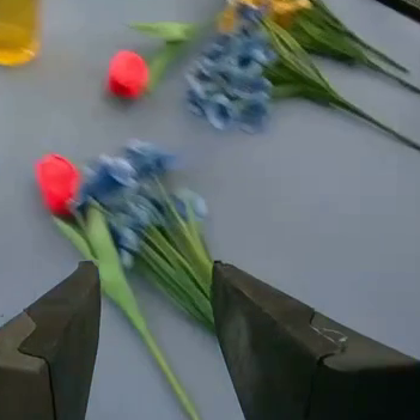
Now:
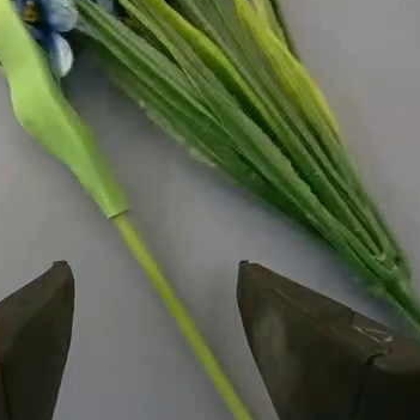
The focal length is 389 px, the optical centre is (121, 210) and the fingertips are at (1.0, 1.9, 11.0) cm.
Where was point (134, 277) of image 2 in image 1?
[144, 358]
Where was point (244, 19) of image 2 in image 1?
[191, 245]
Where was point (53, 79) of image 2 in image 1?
[122, 268]
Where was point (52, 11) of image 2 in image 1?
[122, 241]
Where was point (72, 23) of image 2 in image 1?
[130, 247]
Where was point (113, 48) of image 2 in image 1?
[148, 260]
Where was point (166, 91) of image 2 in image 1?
[166, 279]
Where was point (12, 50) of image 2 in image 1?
[107, 257]
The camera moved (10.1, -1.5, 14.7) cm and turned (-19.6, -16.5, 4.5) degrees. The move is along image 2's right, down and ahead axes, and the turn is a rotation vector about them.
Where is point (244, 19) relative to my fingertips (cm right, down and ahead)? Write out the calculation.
In image 1: (191, 245)
Lens distortion: small
Without the rotation = (191, 245) rotated by (19.6, 16.5, -4.5) degrees = (320, 94)
Shift in x = 320 - 244 = 76 px
Pixels from centre = 320 - 121 = 199 px
Depth = (focal length · move right - pixels from centre · move ahead) / shift = (389 · 10.1 - 199 · 14.7) / 76 = (3928.9 - 2925.3) / 76 = 1003.6 / 76 = 13.2 cm
Right of the camera = (x - centre x) · depth / focal length = (244 - 121) · 13.2 / 389 = 4.2 cm
Down from the camera = (y - centre y) · depth / focal length = (19 - 210) · 13.2 / 389 = -6.5 cm
Offset = (right, down, depth) - fingertips = (4.2, -6.5, 13.2) - (1.0, 1.9, 11.0) = (3.2, -8.4, 2.2) cm
Between the fingers? no
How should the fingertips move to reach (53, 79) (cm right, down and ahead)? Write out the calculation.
In image 1: (122, 268)
Lens distortion: small
Without the rotation = (122, 268) rotated by (19.6, 16.5, -4.5) degrees = (238, 127)
Shift in x = 238 - 53 = 185 px
Pixels from centre = 238 - 121 = 117 px
Depth = (focal length · move right - pixels from centre · move ahead) / shift = (389 · 10.1 - 117 · 14.7) / 185 = (3928.9 - 1719.9) / 185 = 2209 / 185 = 11.9 cm
Right of the camera = (x - centre x) · depth / focal length = (53 - 121) · 11.9 / 389 = -2.1 cm
Down from the camera = (y - centre y) · depth / focal length = (79 - 210) · 11.9 / 389 = -4.0 cm
Offset = (right, down, depth) - fingertips = (-2.1, -4.0, 11.9) - (1.0, 1.9, 11.0) = (-3.1, -5.9, 0.9) cm
Between the fingers? no
